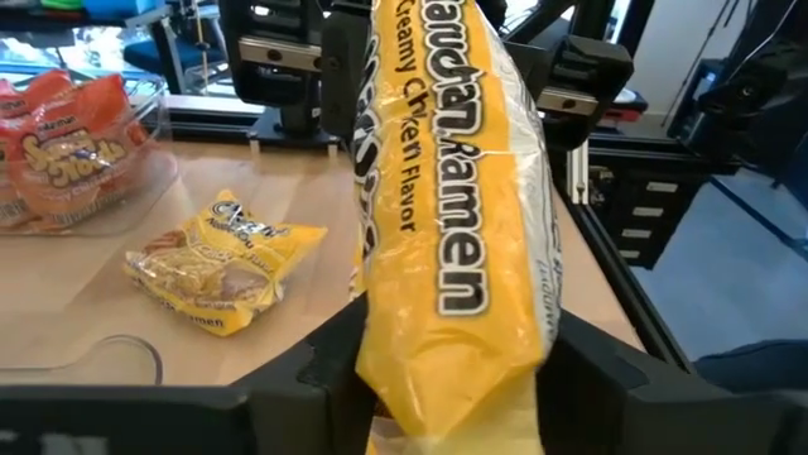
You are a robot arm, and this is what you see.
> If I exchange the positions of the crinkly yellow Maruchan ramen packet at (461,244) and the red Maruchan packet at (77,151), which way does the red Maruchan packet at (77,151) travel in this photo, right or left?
right
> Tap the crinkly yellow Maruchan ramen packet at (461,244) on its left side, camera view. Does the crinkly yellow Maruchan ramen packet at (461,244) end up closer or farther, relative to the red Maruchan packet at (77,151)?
farther
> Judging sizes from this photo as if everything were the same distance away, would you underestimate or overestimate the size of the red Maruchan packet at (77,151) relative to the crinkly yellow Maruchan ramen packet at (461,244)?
underestimate
